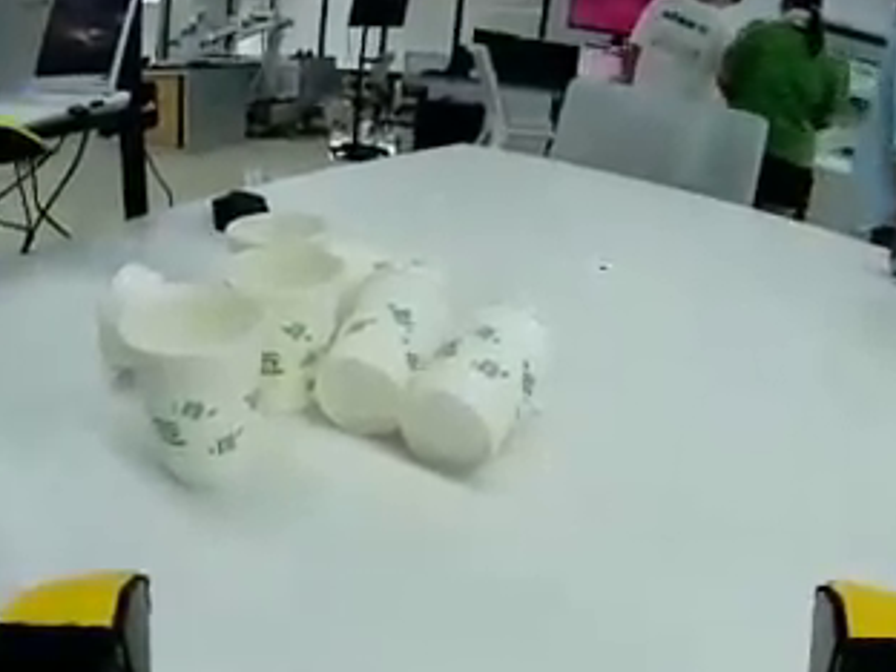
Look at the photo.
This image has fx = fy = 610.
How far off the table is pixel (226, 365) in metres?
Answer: 0.078 metres
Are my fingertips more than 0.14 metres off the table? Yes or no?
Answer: no
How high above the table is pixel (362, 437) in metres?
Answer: 0.000 metres
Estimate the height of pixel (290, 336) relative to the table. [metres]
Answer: 0.050 metres
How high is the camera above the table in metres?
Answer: 0.208 metres
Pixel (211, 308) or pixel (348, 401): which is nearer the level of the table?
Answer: pixel (348, 401)
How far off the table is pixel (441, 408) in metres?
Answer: 0.041 metres
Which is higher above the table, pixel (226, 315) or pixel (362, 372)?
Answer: pixel (226, 315)
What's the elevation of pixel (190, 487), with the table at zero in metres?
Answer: 0.000 metres
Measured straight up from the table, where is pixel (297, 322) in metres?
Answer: 0.059 metres
